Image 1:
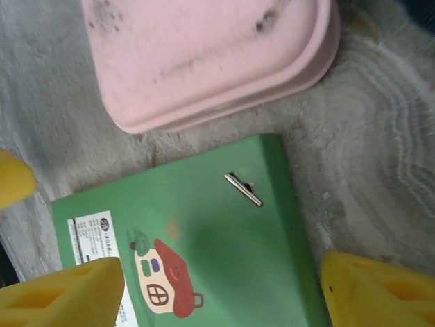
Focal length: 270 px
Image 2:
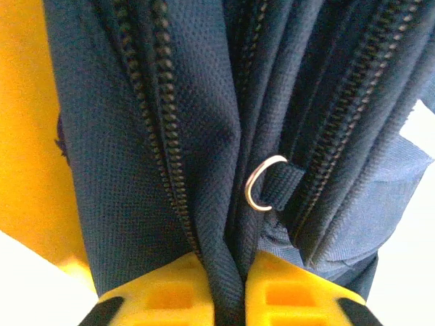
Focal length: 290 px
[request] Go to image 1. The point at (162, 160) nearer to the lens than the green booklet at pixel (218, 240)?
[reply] Nope.
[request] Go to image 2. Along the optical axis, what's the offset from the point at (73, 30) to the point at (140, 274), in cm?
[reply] Roughly 3.0 cm.
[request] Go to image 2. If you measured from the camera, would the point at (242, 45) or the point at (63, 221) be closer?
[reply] It looks like the point at (242, 45) is nearer.
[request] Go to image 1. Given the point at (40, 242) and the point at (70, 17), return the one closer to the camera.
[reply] Should be the point at (70, 17).
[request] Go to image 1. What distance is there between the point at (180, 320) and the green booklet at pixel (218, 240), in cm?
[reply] That's roughly 4.5 cm.
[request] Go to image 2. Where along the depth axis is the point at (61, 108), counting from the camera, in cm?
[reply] Its depth is about 6.5 cm.
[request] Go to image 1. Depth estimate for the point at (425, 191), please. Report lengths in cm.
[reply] The camera is 8.1 cm from the point at (425, 191).
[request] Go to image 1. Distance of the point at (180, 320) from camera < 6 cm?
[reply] Nope.
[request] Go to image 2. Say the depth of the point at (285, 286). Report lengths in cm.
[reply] Close to 7.0 cm.
